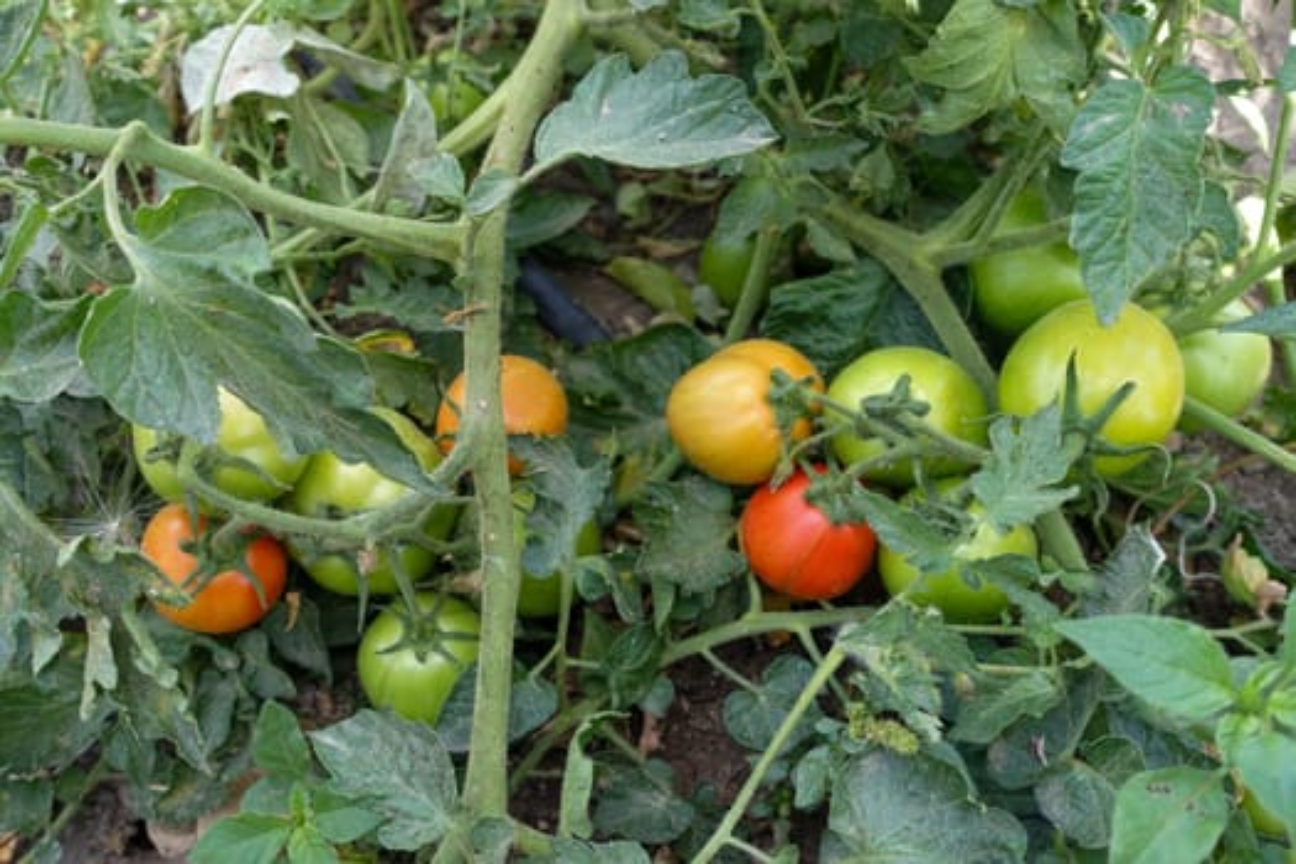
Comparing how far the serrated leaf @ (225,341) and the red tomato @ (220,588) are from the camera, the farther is the red tomato.
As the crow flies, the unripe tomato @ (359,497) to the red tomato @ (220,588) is 6.7 centimeters.
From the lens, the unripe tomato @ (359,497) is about 85.2 centimeters away.
